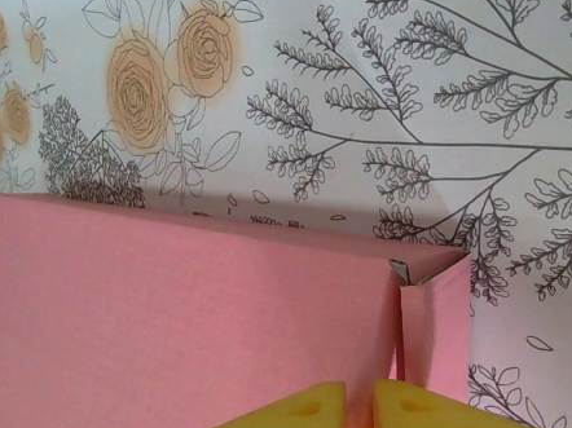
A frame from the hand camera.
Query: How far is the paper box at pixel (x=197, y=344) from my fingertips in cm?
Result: about 5.0 cm
